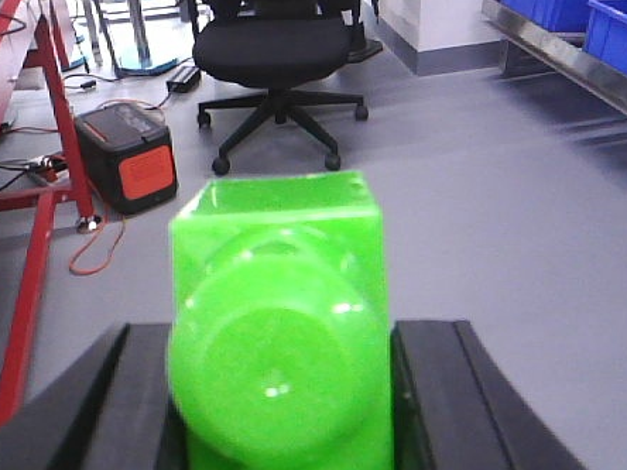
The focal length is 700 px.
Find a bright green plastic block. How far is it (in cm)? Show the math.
Pixel: (281, 330)
Endpoints: (168, 360), (388, 354)
Size in the image = √((388 − 168)² + (360 − 354)²) = 220 px
True size ≈ 2.9 cm
Distance = focal length × true size ÷ size in the image = 700 × 2.9 ÷ 220 = 9.2 cm
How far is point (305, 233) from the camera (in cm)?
10.1
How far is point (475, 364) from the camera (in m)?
0.097
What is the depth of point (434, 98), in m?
2.736
